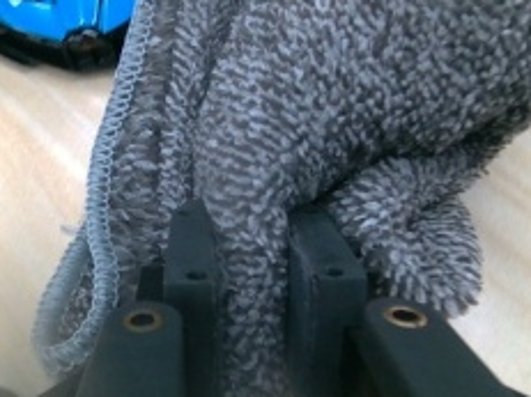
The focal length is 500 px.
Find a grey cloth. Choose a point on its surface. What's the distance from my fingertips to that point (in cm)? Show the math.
Where the fingertips would meet: pixel (241, 239), depth ≈ 11.2 cm
Grey cloth: pixel (359, 86), depth ≈ 7.9 cm
Ahead = object depth - fingertip depth = 7.9 - 11.2 = -3.3 cm
Right of the fingertips ≈ 1.6 cm
Down from the fingertips ≈ -2.6 cm
Straight-line distance = √(ahead² + right² + down²) = √((-3.3)² + 1.6² + (-2.6)²) = 4.5 cm
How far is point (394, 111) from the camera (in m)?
0.080
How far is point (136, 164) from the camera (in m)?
0.093
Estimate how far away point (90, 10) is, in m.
0.137
